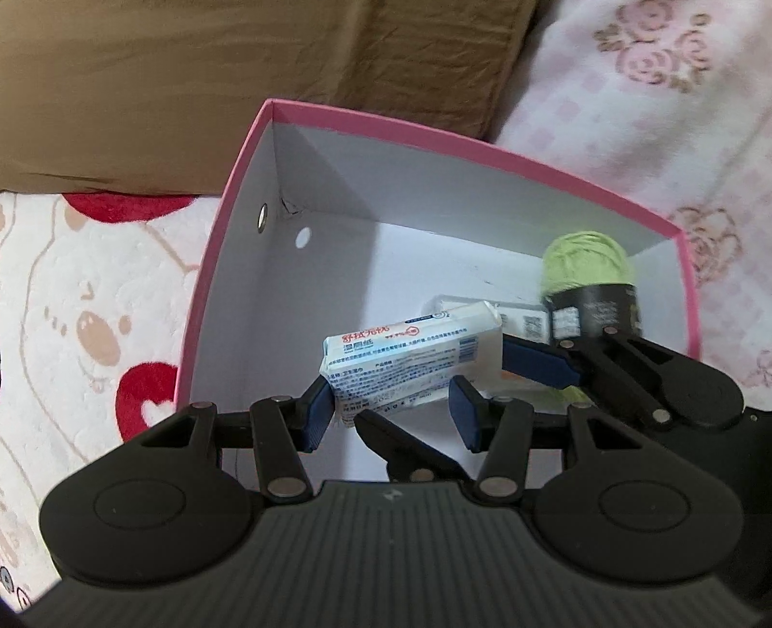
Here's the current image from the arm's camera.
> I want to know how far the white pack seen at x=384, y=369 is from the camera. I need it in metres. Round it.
0.14m
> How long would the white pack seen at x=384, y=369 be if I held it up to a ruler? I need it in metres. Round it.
0.07m
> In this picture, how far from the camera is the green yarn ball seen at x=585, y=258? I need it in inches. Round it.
8in
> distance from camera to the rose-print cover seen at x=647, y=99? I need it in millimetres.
148mm
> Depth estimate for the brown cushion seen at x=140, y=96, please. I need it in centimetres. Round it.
16cm
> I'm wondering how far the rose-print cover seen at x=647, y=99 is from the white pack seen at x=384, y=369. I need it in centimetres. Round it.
21cm
